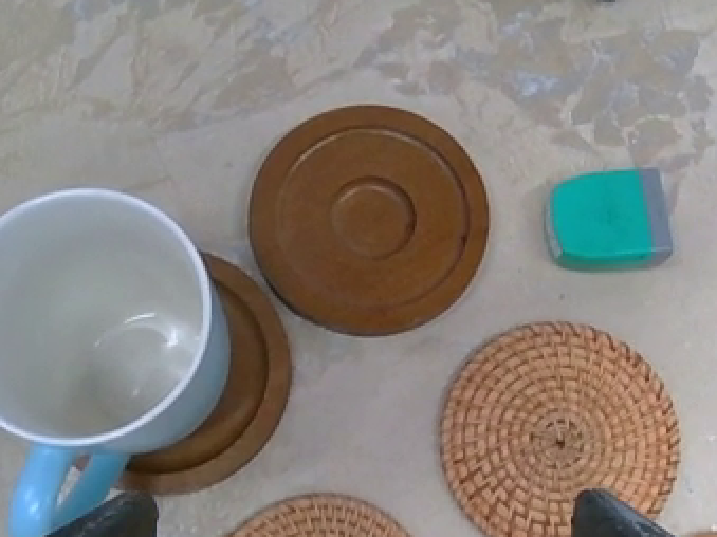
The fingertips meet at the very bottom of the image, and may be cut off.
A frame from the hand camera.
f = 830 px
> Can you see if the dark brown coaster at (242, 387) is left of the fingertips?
Yep
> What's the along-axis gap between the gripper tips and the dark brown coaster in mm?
155 mm
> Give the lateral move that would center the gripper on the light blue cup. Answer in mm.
121 mm to the left
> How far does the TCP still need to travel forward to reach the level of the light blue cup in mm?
163 mm
